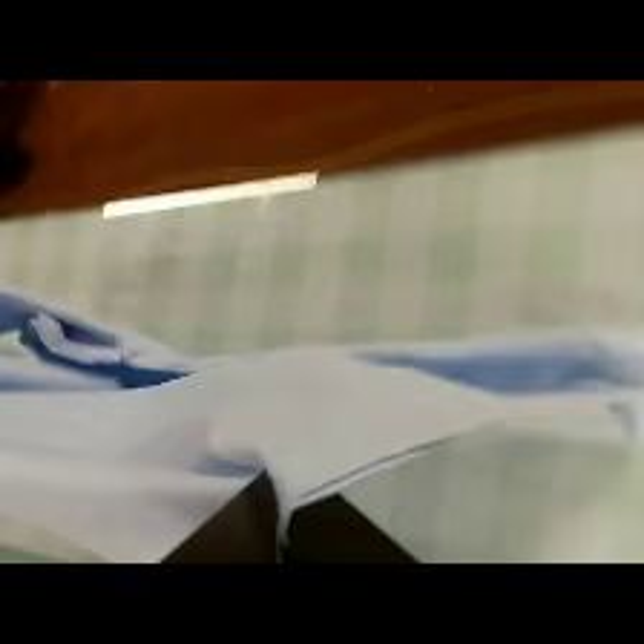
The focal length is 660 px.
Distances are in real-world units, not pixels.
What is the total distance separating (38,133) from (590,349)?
0.730 meters

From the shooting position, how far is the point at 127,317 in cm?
69.4

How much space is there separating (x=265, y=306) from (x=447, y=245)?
0.566ft

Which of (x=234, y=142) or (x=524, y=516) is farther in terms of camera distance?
(x=234, y=142)

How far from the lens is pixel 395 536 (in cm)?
51.0

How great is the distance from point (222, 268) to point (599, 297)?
13.28 inches

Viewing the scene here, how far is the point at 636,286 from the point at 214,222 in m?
0.387

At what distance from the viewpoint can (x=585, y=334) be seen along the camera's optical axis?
0.471 meters

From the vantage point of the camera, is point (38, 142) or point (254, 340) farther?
point (38, 142)

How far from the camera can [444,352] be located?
0.517m

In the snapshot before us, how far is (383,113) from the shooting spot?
0.614 metres

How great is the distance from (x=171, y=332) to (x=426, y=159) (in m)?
0.292

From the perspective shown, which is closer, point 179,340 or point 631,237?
point 631,237

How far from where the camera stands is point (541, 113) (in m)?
0.539

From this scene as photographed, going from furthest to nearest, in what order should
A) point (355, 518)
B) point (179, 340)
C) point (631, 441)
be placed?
point (179, 340) → point (631, 441) → point (355, 518)

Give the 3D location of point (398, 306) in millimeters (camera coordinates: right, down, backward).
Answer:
(98, -43, -547)

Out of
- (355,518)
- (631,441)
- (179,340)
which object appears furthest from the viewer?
(179,340)

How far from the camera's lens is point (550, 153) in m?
0.520

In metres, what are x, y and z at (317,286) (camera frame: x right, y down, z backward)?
(0.034, -0.065, -0.589)

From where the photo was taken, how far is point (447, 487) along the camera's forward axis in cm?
50.2

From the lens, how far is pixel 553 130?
0.529 m

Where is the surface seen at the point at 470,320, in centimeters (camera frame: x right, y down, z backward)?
(14.8, -3.0, -51.4)

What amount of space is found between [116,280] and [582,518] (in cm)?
50.5
